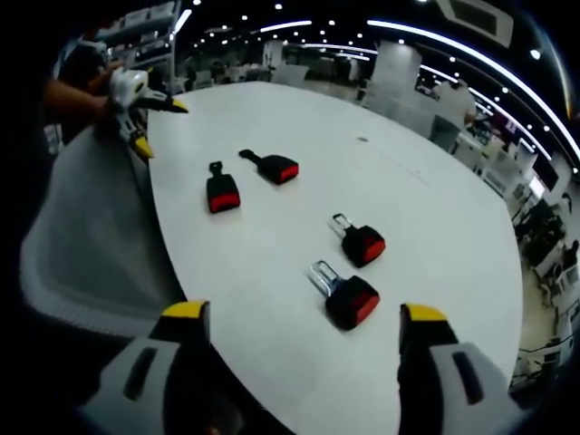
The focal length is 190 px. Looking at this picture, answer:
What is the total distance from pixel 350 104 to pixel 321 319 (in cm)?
128.2

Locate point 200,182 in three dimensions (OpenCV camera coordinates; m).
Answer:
(-0.180, -0.074, 0.325)

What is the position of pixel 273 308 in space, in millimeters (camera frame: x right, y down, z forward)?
(-25, 94, 192)

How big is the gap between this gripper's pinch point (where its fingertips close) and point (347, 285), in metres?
0.089

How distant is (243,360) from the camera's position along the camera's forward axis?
0.487 feet

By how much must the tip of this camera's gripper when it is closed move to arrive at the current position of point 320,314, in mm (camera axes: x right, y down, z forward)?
(22, 40, 67)

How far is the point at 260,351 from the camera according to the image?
0.158 metres

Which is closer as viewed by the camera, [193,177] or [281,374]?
[281,374]

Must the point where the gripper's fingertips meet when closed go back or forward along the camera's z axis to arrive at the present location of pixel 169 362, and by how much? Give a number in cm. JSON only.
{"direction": "back", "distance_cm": 7.6}

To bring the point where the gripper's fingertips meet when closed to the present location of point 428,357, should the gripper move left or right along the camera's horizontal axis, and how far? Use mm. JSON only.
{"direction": "right", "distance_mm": 52}

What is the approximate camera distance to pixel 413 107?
2.430 meters

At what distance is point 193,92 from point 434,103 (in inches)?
137.15

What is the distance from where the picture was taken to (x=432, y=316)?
0.251 feet

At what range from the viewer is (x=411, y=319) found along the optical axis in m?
0.080

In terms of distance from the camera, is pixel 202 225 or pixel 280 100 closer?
pixel 202 225

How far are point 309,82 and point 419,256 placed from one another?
16.151 feet

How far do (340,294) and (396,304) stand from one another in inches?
3.42

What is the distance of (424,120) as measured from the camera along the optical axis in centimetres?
237.2

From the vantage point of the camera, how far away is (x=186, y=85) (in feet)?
10.283

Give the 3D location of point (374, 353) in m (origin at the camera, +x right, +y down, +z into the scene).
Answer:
(0.086, 0.145, 0.161)

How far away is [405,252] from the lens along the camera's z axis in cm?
26.5

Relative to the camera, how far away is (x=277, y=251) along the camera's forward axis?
244 millimetres

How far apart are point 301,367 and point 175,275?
0.620 feet

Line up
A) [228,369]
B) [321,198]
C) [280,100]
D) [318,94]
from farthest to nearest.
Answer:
[318,94] > [280,100] > [321,198] > [228,369]

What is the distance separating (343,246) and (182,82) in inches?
201.65

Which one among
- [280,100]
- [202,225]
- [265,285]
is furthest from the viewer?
[280,100]

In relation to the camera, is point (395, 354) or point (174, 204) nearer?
point (395, 354)
